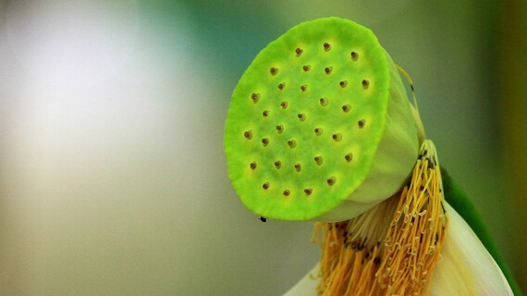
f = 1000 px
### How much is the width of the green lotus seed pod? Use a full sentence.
The estimated width of the green lotus seed pod is 0.045 metres.

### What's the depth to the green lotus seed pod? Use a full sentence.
The camera sees the green lotus seed pod at a depth of 0.214 metres.

